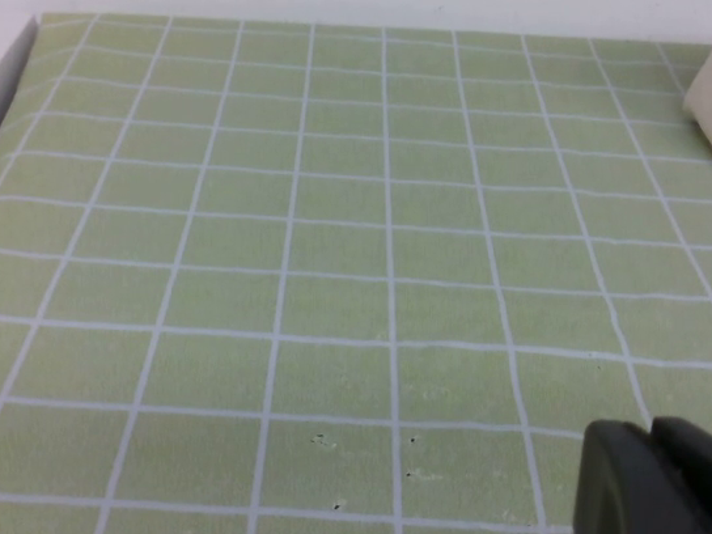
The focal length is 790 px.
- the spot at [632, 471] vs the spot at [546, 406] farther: spot at [546, 406]
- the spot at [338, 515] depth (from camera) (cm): 26
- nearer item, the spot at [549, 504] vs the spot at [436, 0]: spot at [549, 504]
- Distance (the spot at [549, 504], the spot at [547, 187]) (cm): 19
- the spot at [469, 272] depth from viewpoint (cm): 36
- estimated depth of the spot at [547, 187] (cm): 42
